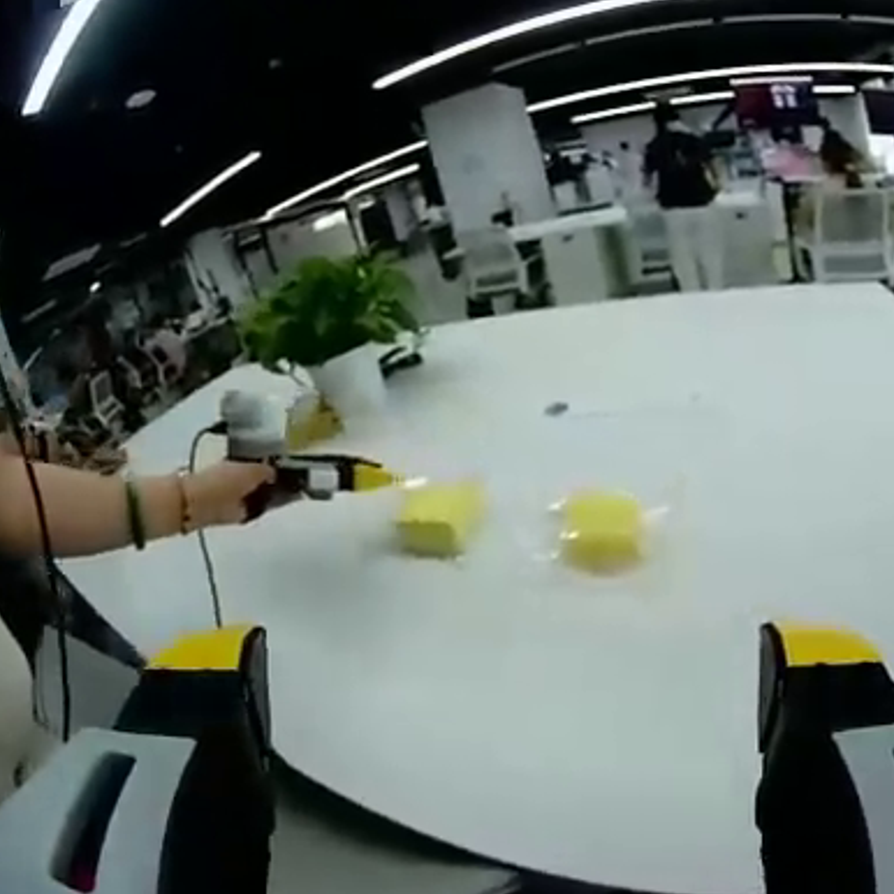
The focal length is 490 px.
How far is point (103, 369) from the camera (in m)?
4.175
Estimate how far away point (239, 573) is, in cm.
56.1
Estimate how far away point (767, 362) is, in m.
0.711
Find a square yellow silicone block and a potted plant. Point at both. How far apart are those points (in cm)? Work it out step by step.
Square yellow silicone block: pixel (438, 519), depth ≈ 50.4 cm
Potted plant: pixel (339, 309), depth ≈ 87.3 cm
Difference across the image ≈ 40.0 cm
Depth difference = 87.3 - 50.4 = 36.9 cm
Distance = √(difference across the image² + depth difference²) = √(40.0² + 36.9²) = 54.4 cm
